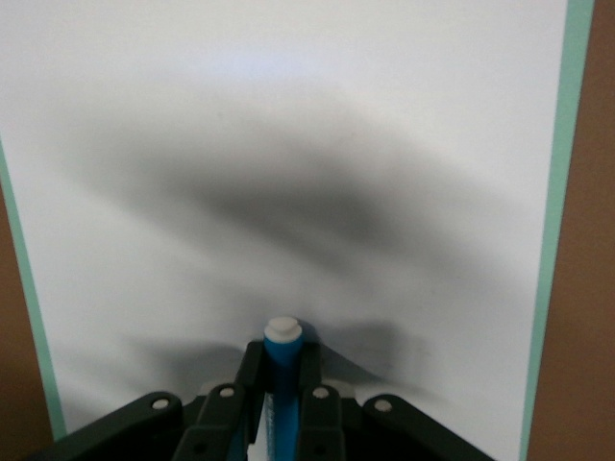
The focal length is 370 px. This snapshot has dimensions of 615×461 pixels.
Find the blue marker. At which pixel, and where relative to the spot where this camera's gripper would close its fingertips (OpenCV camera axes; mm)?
(282, 376), offset (0, -2, -14)

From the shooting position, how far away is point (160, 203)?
0.484 ft

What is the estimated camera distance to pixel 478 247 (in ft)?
0.489

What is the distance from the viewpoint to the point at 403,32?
132 mm

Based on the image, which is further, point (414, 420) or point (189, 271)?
point (189, 271)

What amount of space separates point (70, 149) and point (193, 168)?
0.049 metres

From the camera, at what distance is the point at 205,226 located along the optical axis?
0.490 feet

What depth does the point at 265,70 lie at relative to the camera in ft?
0.446

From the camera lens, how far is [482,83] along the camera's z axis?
5.33 inches

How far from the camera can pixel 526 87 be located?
135 mm

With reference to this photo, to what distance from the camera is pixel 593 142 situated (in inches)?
5.52

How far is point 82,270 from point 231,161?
3.12 inches

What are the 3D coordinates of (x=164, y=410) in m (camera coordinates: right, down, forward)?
(-0.042, 0.052, 0.107)

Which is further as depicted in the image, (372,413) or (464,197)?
(464,197)

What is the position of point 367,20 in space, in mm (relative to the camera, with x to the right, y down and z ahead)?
(21, -75, 131)

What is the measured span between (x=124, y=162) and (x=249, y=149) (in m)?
0.050

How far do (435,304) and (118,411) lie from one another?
0.394 feet
